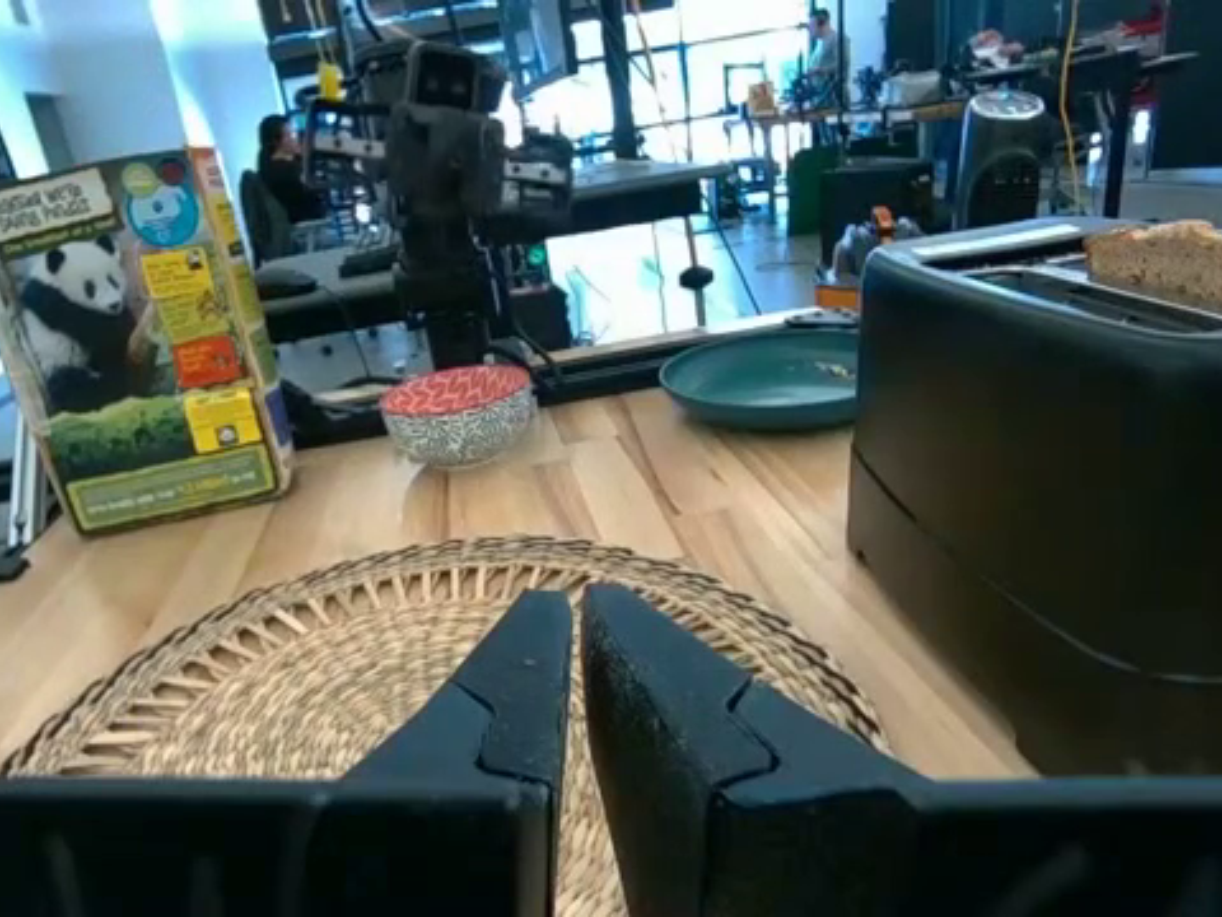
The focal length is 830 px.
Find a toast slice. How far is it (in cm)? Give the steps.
Pixel: (1190, 261)
Edges: (1184, 304), (1205, 223)
Span in pixels = √((1205 - 1184)² + (304 - 223)²) = 84 px
Actual span ≈ 2.6 cm
Distance from the camera = focal length × actual span / span in pixels = 830 × 2.6 / 84 = 25.7 cm
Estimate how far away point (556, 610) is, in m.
0.095
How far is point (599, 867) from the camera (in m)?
0.277
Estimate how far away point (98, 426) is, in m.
0.611
